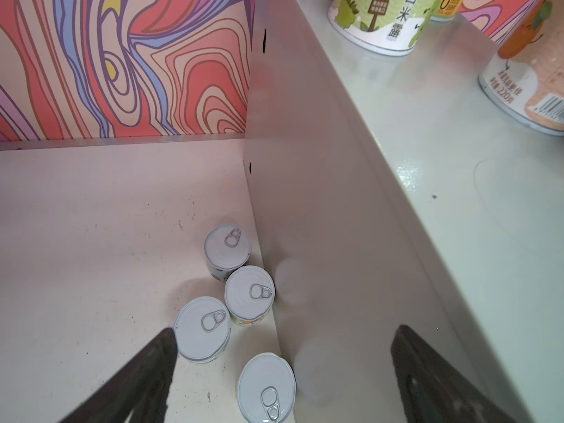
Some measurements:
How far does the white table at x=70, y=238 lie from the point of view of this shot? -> 40.1 centimeters
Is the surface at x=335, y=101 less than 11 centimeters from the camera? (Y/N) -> N
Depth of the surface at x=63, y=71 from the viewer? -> 41.8 centimeters
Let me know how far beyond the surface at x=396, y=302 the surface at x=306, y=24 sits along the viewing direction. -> 6.0 centimeters
